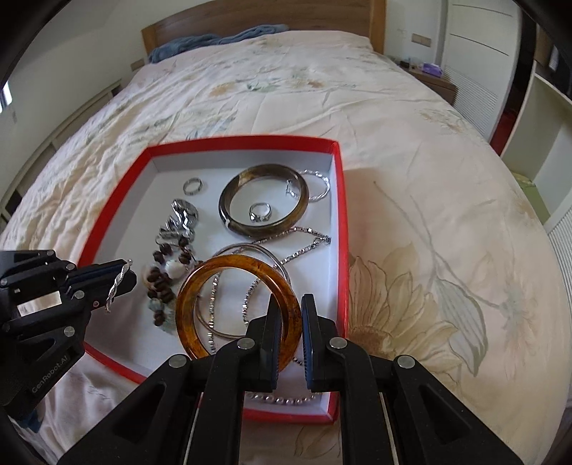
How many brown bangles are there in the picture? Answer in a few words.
Two brown bangles
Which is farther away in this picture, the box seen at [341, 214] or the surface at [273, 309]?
box seen at [341, 214]
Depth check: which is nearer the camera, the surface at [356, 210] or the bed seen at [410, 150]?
surface at [356, 210]
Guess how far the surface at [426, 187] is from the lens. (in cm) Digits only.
16.9
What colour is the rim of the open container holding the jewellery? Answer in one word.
Red
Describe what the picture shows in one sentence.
A black gripper holds a glossy brown bangle over an open box of jewellery, including chains, rings and a beaded piece, on a bed with a pale floral cover.
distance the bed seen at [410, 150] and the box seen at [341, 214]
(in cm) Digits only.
14.0
